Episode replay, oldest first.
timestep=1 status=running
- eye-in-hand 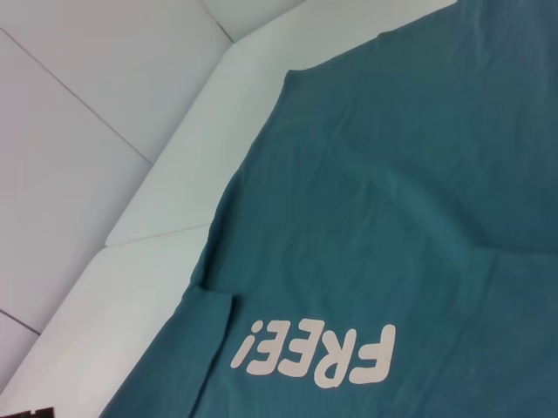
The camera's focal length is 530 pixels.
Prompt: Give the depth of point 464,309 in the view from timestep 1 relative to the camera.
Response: I'd say 14.6 inches.

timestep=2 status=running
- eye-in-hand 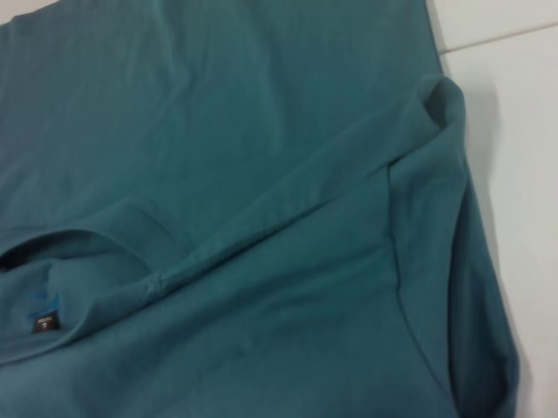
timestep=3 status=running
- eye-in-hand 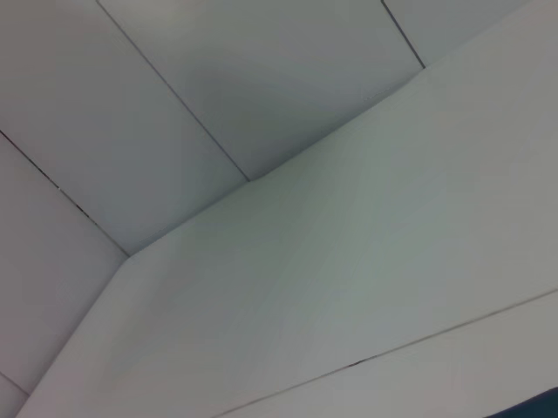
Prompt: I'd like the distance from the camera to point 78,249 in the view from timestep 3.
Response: Around 45.3 inches.

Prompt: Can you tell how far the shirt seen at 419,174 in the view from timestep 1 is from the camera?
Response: Close to 19.6 inches.

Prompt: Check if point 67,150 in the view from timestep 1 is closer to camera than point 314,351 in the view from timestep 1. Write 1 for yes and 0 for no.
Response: 0

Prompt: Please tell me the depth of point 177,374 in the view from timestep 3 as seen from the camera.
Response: About 24.4 inches.

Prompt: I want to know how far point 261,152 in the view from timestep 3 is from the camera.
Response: 39.5 inches or so.

